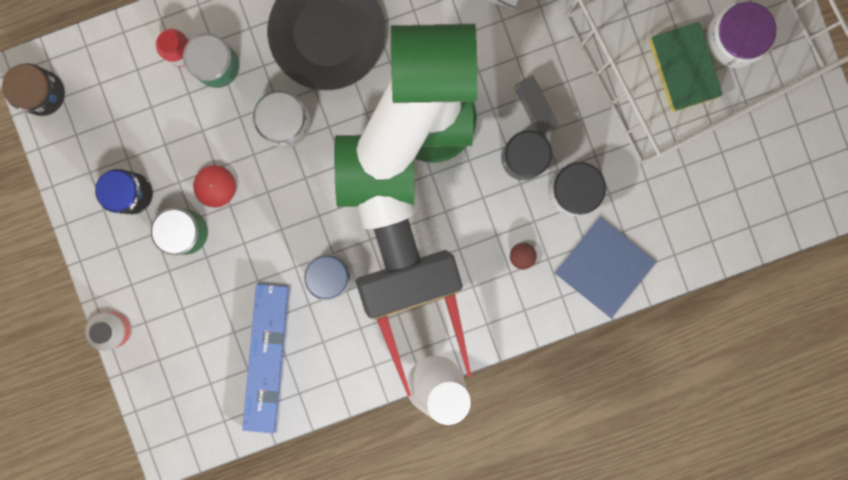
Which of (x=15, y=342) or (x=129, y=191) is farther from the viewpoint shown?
(x=15, y=342)

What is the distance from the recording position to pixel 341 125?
2.49 m

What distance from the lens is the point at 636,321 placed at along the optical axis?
329.6 cm

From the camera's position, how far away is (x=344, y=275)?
234.6 cm

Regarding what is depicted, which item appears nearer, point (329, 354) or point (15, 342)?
point (329, 354)

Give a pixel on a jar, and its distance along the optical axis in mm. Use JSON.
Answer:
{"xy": [123, 192], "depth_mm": 2352}

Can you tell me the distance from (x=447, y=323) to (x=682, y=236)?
1.194 ft

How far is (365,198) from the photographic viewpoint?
2264mm

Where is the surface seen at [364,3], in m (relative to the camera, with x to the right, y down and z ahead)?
(-0.086, -0.342, 2.480)

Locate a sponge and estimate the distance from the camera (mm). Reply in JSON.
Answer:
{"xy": [685, 67], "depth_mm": 2455}

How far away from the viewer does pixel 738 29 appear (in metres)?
2.39

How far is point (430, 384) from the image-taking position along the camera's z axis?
2306 millimetres

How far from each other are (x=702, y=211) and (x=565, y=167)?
0.792 ft

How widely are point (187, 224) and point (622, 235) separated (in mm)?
625

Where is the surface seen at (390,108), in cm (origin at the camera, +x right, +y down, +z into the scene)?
(-4.2, -16.5, 214.9)

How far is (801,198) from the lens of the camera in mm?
2493

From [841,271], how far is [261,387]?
52.79 inches

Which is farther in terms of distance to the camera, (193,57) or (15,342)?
(15,342)

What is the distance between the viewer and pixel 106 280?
8.176 ft
